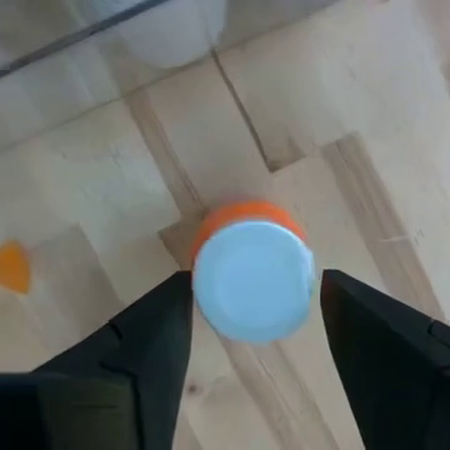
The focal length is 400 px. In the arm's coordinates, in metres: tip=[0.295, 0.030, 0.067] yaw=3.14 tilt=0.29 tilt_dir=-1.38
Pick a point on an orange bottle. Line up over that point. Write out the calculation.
Orange bottle: at (253, 278)
Where the gripper would land: (267, 291)
Error right in the image ≈ -0.004 m
Error up in the image ≈ 0.007 m
Image right, in the arm's axes = (cos(yaw), sin(yaw)) = (cos(3.14), sin(3.14)) = (-1.000, 0.002)
Image up, in the arm's axes = (-sin(yaw), cos(yaw)) = (-0.002, -1.000)
Move = error right × image right + error up × image up = -0.004 × (-1.000, 0.002) + 0.007 × (-0.002, -1.000) = (0.004, -0.007) m
Goal = tip + move = (0.295, 0.030) + (0.004, -0.007) = (0.299, 0.023) m
Length of the move = √(0.004² + (-0.007)²) = 0.008 m
Already lined up (within 0.02 m)? 0.008 < 0.02, so yes
